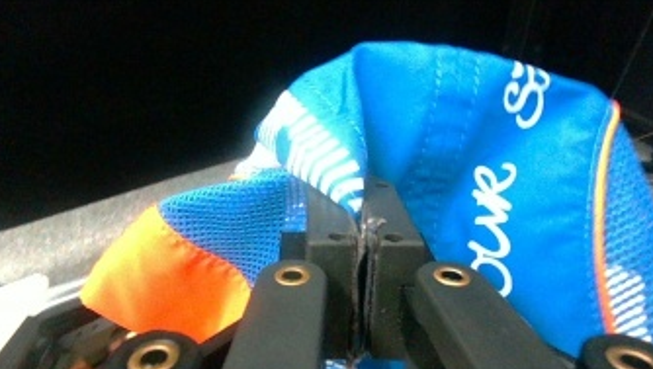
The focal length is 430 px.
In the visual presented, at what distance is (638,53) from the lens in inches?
47.25

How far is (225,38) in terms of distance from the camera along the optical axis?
1028 mm

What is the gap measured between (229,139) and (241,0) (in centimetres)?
40.1

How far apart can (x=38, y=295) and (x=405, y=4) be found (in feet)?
3.767

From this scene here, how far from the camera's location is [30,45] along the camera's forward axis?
85.2 cm

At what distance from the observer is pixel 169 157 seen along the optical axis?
1194 millimetres

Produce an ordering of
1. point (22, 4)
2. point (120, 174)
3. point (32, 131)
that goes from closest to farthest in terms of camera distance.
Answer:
point (22, 4) < point (32, 131) < point (120, 174)

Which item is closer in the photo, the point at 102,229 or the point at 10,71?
the point at 10,71

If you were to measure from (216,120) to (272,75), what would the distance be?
201mm

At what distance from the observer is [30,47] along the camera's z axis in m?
0.855

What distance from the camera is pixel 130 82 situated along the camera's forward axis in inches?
39.40

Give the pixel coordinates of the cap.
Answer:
(478, 153)

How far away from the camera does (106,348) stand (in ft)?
0.893

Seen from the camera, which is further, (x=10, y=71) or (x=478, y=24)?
(x=478, y=24)

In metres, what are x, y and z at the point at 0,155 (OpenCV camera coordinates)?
(-0.791, -0.072, 0.982)

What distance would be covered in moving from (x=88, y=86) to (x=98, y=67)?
56 mm

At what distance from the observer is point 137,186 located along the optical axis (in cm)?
121.5

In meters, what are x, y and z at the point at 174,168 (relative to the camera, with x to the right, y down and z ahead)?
(-0.448, -0.046, 1.230)
